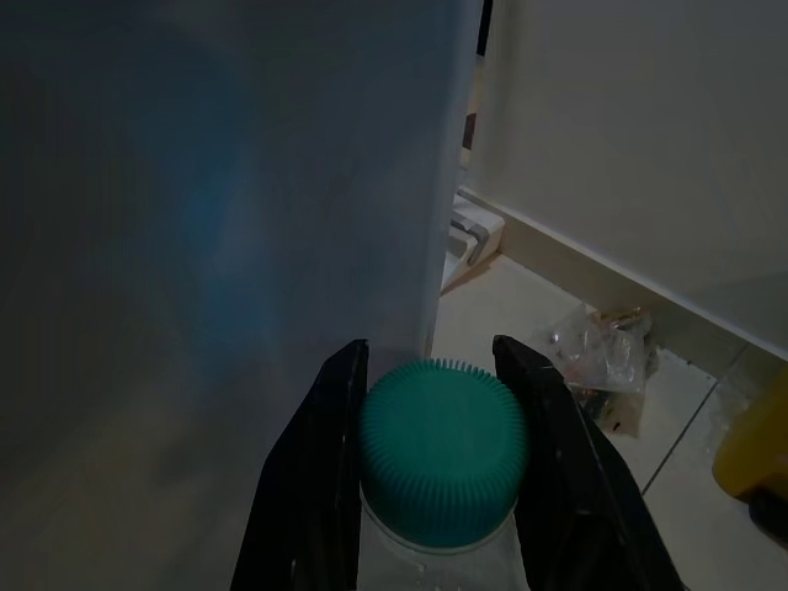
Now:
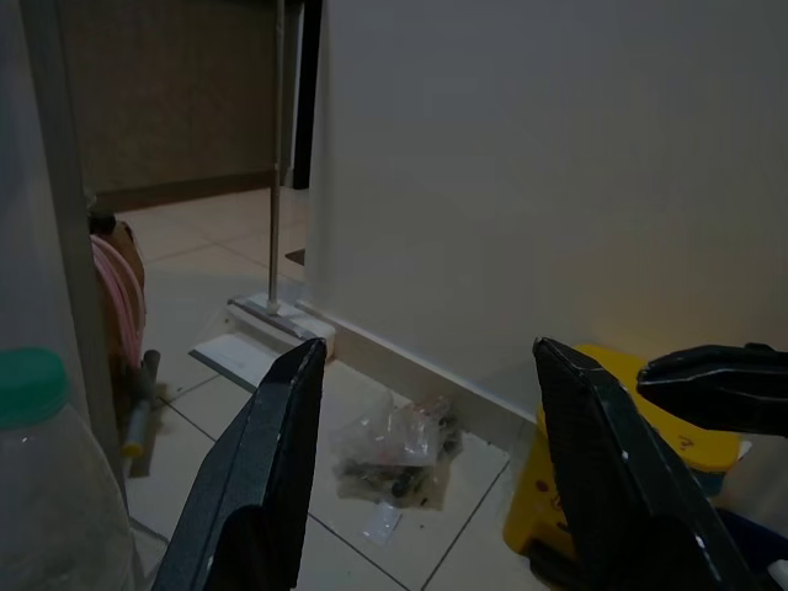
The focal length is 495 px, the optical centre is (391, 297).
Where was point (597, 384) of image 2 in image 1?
on the gripper
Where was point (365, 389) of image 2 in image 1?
[538, 292]
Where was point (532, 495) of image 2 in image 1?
[773, 444]
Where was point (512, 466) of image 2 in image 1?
[723, 394]
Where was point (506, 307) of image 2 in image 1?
[750, 203]
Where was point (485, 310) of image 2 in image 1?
[715, 207]
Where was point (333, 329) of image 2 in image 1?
[501, 220]
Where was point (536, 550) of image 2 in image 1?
[764, 501]
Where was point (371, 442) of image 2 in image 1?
[562, 361]
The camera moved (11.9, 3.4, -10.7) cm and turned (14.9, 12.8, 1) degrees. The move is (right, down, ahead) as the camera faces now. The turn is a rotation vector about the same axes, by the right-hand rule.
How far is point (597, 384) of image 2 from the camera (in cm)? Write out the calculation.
Same point in image 1: it moves with the camera, so can't triangulate
Depth ~ 8.4 cm
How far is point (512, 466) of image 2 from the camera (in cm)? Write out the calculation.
Same point in image 1: (723, 394)
Lens distortion: small
With the camera's turn undone = (723, 394) rotated by (-14.9, -12.8, -1) degrees = (603, 513)
Parallax in x = 603 - 512 = 91 px
Pixels from centre = 603 - 391 = 212 px
Depth = (focal length * move right - pixels from centre * move ahead) / parallax = (495 * 11.9 - 212 * (-10.7)) / 91 = (5890.5 - (-2268.4)) / 91 = 8158.9 / 91 = 89.7 cm
